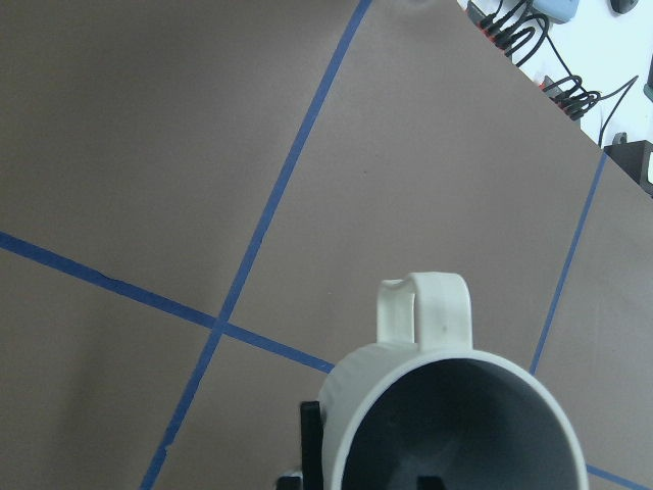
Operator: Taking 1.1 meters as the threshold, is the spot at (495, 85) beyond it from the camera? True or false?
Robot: False
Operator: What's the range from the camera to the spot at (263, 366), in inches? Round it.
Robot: It's roughly 16 inches from the lens.
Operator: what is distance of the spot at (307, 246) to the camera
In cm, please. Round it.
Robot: Around 43 centimeters.
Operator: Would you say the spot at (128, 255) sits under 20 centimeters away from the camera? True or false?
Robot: False
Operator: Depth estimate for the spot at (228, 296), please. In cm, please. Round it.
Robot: Somewhere near 40 centimeters.
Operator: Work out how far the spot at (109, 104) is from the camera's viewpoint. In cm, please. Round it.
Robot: Around 35 centimeters.
